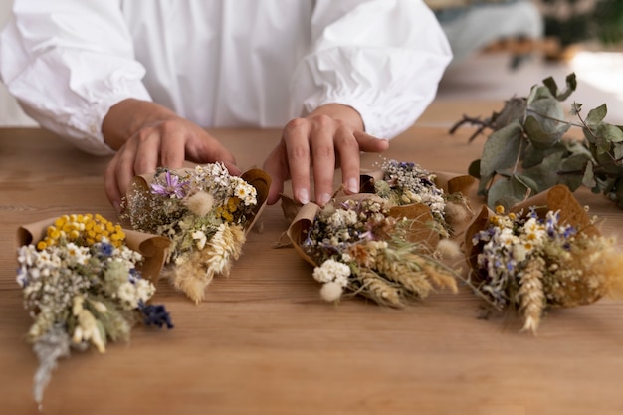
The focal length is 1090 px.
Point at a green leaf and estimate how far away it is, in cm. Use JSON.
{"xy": [501, 150], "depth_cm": 103.3}
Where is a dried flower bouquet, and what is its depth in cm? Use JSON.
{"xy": [85, 286], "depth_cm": 76.3}
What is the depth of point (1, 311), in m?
0.804
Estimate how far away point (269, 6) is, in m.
1.357
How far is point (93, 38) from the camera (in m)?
1.232
